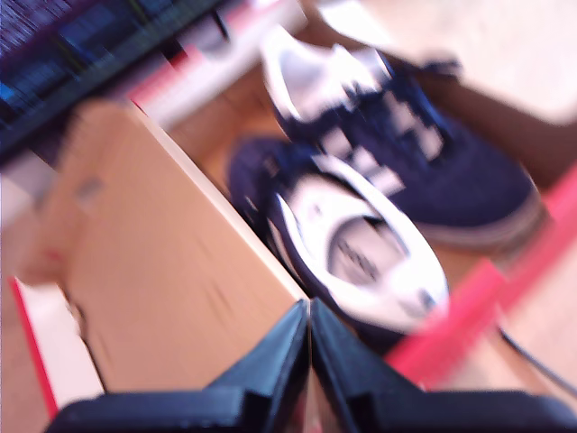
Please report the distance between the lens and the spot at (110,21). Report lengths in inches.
About 15.6 inches.

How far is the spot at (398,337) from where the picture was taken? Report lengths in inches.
About 9.6 inches.

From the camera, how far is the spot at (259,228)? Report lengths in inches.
About 13.5 inches.

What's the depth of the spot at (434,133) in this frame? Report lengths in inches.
About 12.6 inches.

